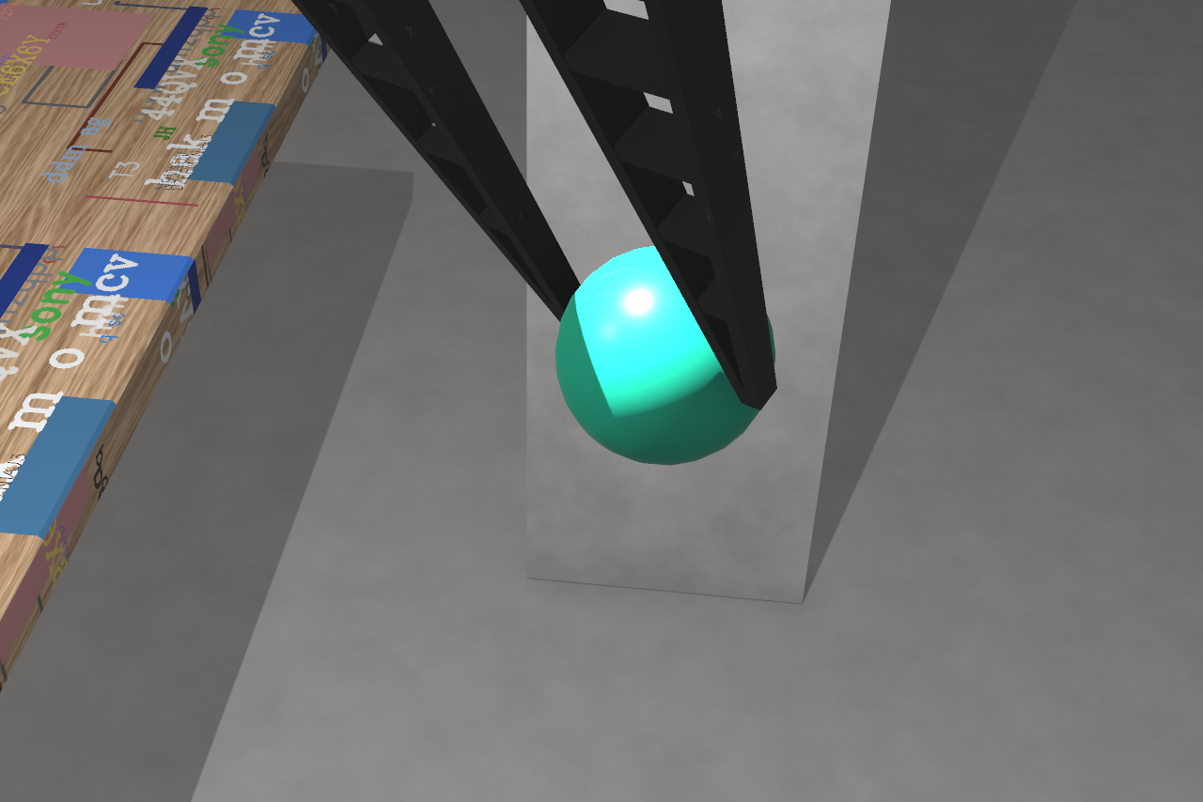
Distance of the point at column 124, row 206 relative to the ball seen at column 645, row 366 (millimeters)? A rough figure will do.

643 mm

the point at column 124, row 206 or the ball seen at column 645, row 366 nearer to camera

The ball seen at column 645, row 366

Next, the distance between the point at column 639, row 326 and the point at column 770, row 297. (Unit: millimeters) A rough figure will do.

1022 mm

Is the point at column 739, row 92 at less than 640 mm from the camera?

No

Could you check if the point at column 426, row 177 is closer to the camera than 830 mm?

No

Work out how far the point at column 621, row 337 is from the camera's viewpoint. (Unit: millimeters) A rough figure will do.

282 mm

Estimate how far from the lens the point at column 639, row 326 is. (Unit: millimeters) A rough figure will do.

281 mm

